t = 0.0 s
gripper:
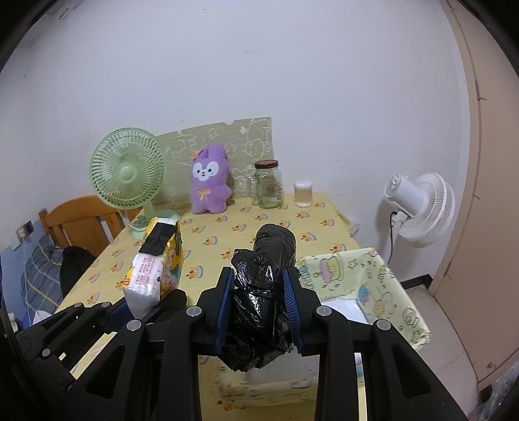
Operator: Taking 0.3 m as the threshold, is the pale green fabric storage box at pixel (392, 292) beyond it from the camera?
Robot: no
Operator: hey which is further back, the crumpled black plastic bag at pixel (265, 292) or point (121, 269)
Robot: point (121, 269)
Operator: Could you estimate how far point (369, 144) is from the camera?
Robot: 0.616 m
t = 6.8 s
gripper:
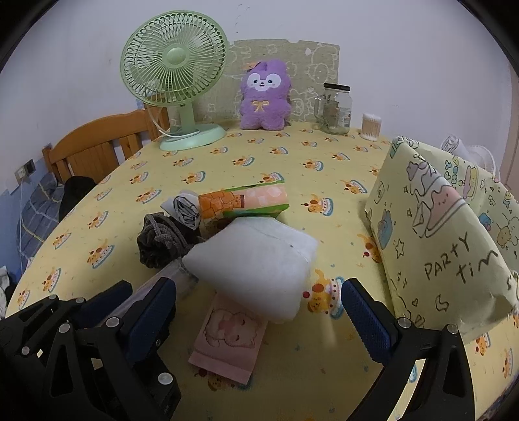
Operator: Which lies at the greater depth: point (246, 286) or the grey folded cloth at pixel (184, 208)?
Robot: the grey folded cloth at pixel (184, 208)
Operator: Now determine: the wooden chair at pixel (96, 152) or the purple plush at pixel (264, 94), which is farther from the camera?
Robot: the wooden chair
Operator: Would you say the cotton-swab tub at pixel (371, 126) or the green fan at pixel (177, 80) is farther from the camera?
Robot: the cotton-swab tub
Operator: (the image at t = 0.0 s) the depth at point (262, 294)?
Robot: 0.102 m
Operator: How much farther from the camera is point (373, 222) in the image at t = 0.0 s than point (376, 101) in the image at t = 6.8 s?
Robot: 0.296 m
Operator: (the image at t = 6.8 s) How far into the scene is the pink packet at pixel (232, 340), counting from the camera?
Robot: 0.106 m
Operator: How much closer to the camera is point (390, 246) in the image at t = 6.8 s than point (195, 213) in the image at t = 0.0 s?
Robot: 0.503 m
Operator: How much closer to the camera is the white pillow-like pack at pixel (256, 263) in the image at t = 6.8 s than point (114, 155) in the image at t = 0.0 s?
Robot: 0.252 m
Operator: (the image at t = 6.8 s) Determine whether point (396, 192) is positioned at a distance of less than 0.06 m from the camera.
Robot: no
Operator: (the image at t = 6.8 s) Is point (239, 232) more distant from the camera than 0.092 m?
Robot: yes
